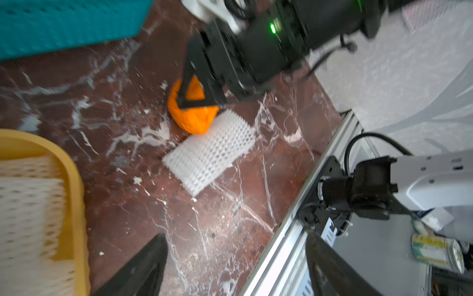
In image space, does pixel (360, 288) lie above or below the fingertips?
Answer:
Pixel (360, 288) appears below the fingertips in the photo.
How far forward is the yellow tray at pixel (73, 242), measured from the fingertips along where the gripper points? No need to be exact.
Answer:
Estimated 1 in.
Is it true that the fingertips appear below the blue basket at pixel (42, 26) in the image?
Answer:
Yes.
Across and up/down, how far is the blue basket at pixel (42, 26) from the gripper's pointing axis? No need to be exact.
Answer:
You'd move 8 in to the left and 5 in up.
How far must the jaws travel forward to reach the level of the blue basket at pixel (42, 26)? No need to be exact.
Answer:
6 in or so.
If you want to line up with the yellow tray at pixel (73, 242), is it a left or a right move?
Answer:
Left, that's it.
